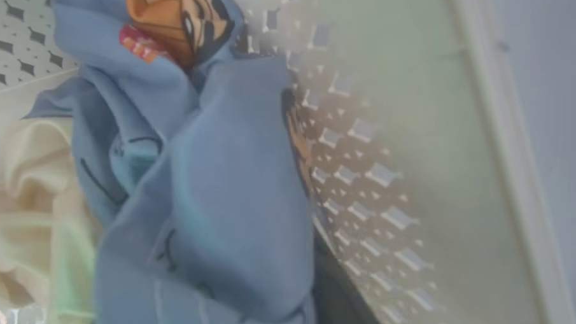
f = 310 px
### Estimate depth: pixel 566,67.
26.3cm.

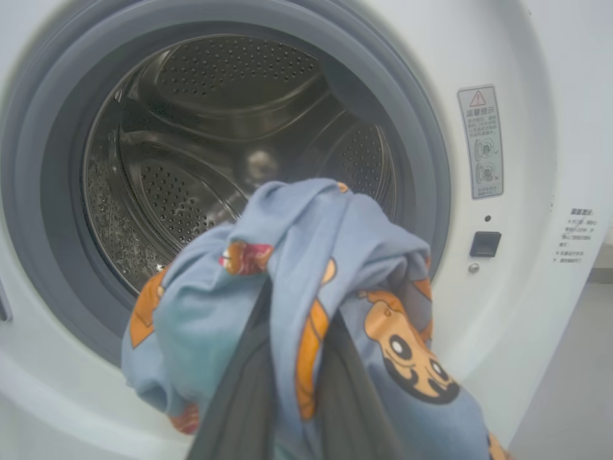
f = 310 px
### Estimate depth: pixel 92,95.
23.5cm.

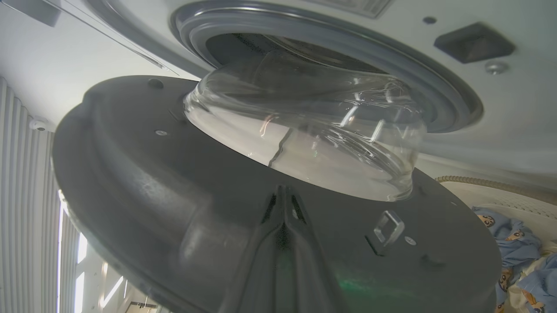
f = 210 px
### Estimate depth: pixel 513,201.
33.6cm.

